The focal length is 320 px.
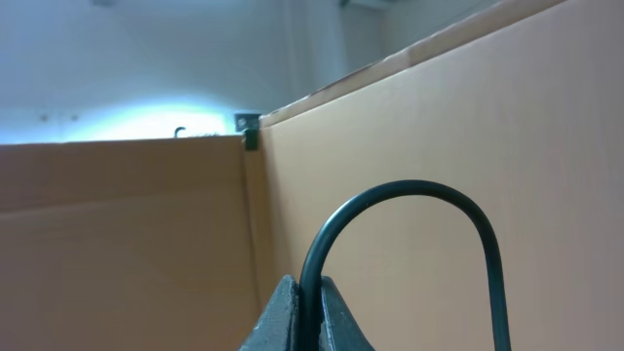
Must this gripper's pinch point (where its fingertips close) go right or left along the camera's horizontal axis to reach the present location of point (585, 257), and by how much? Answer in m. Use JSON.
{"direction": "right", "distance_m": 0.311}

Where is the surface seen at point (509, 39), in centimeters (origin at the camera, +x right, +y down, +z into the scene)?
(25.6, -17.3, 39.8)

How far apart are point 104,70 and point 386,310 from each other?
2.134m

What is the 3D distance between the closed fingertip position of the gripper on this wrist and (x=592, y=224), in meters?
0.400

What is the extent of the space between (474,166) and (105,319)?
30.73 inches

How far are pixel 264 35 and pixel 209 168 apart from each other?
2.037 metres

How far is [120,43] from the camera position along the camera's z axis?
1.986 m

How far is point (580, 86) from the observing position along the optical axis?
0.343 m

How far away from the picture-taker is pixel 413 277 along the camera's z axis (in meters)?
0.552

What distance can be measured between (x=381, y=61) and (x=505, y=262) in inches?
15.01

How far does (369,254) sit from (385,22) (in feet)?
8.423

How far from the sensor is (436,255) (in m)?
0.511

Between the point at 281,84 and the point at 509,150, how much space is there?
235.8cm

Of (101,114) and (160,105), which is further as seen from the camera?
(160,105)

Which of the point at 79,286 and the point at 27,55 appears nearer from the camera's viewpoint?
the point at 79,286

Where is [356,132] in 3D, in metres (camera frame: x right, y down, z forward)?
(0.096, -0.086, 0.637)

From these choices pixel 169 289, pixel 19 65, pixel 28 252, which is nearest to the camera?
pixel 28 252

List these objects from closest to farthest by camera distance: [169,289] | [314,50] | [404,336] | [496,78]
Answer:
[496,78] < [404,336] < [169,289] < [314,50]

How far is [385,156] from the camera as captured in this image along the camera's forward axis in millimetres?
582

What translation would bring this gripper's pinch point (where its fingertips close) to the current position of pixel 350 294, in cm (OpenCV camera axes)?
(9.3, 23.1, 60.3)

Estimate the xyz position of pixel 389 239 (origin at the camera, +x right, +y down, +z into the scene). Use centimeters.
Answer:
(15.1, 12.1, 59.2)

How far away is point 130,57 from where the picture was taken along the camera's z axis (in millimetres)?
2013

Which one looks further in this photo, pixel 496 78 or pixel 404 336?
pixel 404 336

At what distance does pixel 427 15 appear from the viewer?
7.799 feet

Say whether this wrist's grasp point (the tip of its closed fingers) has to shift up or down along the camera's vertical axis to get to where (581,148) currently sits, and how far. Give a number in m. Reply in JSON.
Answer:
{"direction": "up", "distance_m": 0.064}

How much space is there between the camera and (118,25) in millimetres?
1990

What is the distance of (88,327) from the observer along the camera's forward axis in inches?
25.84
